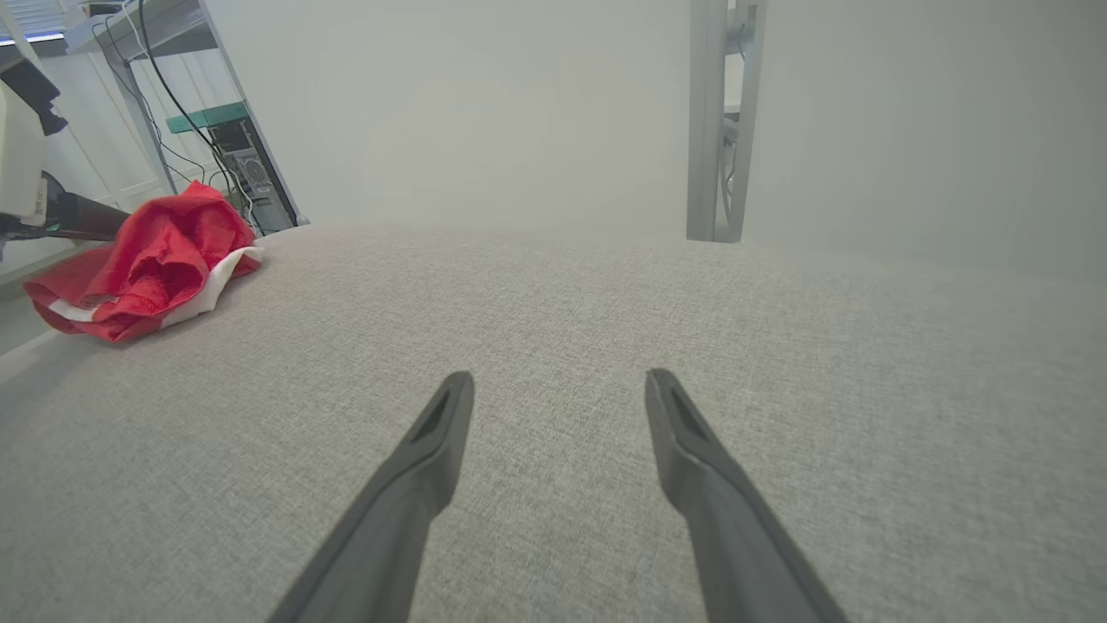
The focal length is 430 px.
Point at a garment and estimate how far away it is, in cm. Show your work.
Location: (143, 260)
Edge pixels: (118, 230), (179, 322)
Apparent span = sqrt((179 - 118)^2 + (322 - 230)^2) = 110 px
Real span: about 7.5 cm
Distance = focal length * real span / apparent span = 430 * 7.5 / 110 = 29.3 cm
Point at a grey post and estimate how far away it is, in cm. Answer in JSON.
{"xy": [718, 121], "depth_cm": 49.5}
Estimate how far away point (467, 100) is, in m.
0.641
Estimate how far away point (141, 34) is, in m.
1.000
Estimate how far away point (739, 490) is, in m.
0.070
